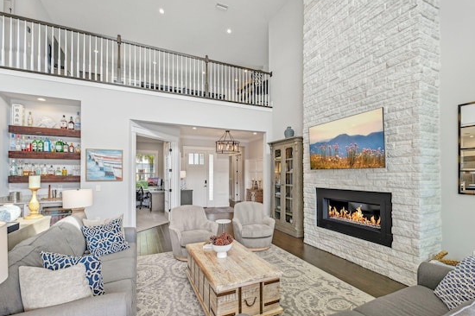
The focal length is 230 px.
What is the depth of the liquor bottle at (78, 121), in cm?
503.5
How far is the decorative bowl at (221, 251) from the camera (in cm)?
258.6
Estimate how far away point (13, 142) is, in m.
4.45
